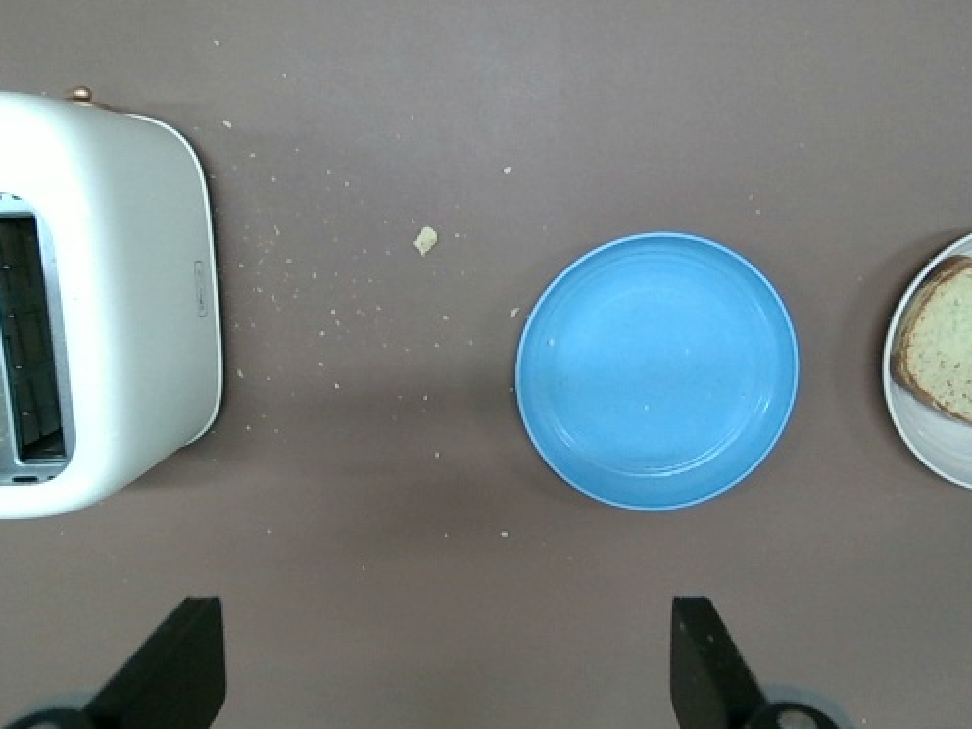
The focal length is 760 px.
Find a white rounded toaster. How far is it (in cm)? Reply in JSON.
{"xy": [75, 210], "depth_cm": 37.3}
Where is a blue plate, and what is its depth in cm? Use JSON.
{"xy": [659, 345], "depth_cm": 54.5}
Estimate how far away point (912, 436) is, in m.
0.543
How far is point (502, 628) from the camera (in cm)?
58.2
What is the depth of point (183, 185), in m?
0.483
